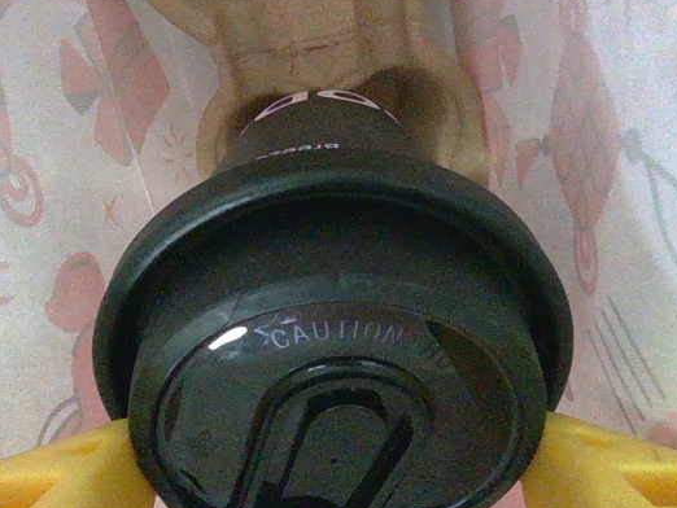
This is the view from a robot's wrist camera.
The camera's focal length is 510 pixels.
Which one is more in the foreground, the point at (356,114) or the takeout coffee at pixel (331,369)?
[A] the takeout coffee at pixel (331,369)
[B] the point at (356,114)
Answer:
[A]
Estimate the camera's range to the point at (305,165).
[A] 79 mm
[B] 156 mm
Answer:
[A]
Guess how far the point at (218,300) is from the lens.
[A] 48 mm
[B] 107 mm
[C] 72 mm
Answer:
[C]
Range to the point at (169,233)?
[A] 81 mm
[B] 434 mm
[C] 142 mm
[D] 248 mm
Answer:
[A]
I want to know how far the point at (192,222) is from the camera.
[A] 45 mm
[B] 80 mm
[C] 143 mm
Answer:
[B]
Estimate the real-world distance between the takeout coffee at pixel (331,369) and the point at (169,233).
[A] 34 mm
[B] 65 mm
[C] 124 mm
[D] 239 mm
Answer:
[A]
